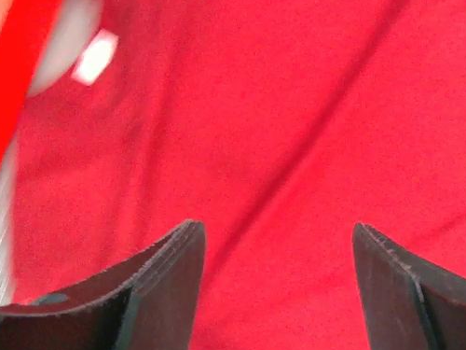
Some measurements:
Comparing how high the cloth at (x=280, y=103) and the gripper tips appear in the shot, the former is higher.
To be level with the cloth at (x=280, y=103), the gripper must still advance 18.1 cm.
